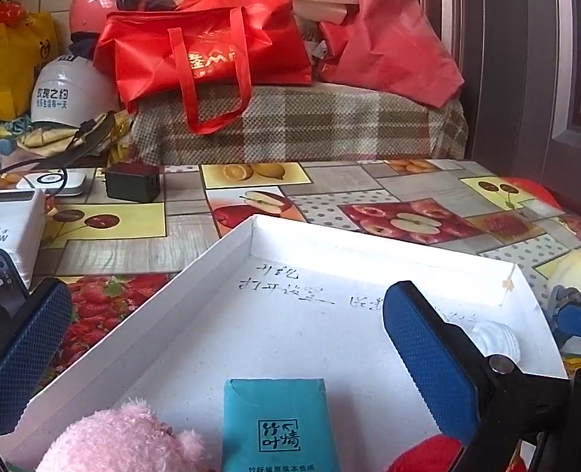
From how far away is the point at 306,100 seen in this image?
2.300 ft

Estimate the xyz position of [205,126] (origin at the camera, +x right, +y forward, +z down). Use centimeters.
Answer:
(-15.4, 65.1, -19.9)

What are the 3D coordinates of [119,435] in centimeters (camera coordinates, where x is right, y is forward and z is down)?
(-6.2, 12.1, 8.1)

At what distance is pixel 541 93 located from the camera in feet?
2.489

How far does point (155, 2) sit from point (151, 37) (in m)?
0.152

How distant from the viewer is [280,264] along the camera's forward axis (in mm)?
340

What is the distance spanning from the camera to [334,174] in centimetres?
58.2

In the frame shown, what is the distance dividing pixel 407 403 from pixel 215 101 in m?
0.595

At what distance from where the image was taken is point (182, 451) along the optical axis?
0.126m

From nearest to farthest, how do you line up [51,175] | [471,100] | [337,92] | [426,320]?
[426,320]
[51,175]
[337,92]
[471,100]

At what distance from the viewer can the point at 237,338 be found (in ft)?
0.809

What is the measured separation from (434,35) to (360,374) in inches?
29.82

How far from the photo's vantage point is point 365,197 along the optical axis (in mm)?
518

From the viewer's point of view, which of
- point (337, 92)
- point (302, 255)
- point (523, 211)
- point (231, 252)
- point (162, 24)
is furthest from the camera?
point (337, 92)

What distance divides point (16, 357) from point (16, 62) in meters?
0.806

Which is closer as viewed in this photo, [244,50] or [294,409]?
[294,409]

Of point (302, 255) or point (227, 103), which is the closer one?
point (302, 255)

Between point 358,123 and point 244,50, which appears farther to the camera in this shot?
point 358,123

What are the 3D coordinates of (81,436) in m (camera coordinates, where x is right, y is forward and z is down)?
(-0.077, 0.117, 0.084)

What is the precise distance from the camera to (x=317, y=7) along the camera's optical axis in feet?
2.427

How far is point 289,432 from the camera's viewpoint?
0.151 metres

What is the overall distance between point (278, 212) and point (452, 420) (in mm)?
386

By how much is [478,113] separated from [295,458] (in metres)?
0.881
